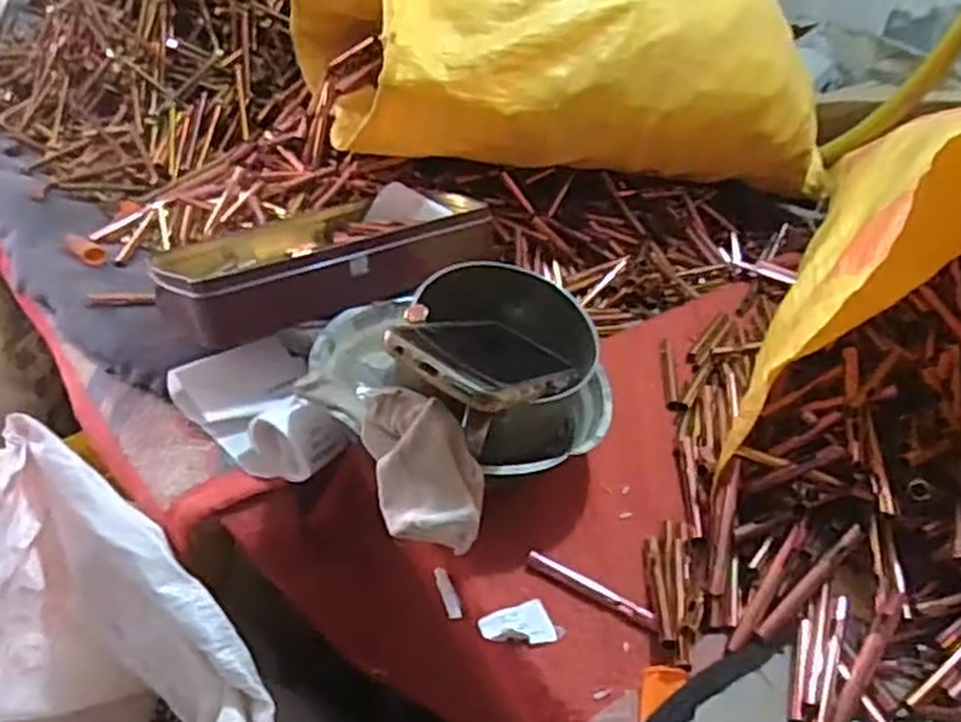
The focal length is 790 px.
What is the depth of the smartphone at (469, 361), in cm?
49.6
